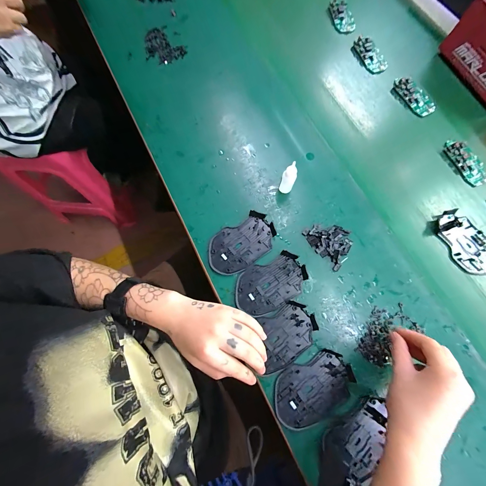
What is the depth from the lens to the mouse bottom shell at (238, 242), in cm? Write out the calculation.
Opposite edges: (210, 266), (272, 222)
Real size parallel to the image plane ≈ 12.3 cm
Size in pixels = √((272 - 210)² + (266 - 222)²) = 76 px
Focal length ≈ 230 px
Depth = focal length × real size / size in pixels = 230 × 12.3 / 76 = 37.2 cm
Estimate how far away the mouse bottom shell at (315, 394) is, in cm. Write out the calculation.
Opposite edges: (274, 408), (352, 369)
Real size parallel to the image plane ≈ 12.0 cm
Size in pixels = √((352 - 274)² + (408 - 369)²) = 87 px
Depth = focal length × real size / size in pixels = 230 × 12.0 / 87 = 31.7 cm
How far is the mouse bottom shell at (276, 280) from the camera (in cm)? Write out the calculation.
Opposite edges: (235, 304), (306, 270)
Real size parallel to the image plane ≈ 12.1 cm
Size in pixels = √((306 - 235)² + (304 - 270)²) = 79 px
Depth = focal length × real size / size in pixels = 230 × 12.1 / 79 = 35.2 cm
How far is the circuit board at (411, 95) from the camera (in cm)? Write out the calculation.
Opposite edges: (396, 78), (430, 114)
Real size parallel to the image plane ≈ 10.0 cm
Size in pixels = √((430 - 396)² + (114 - 78)²) = 50 px
Depth = focal length × real size / size in pixels = 230 × 10.0 / 50 = 46.0 cm
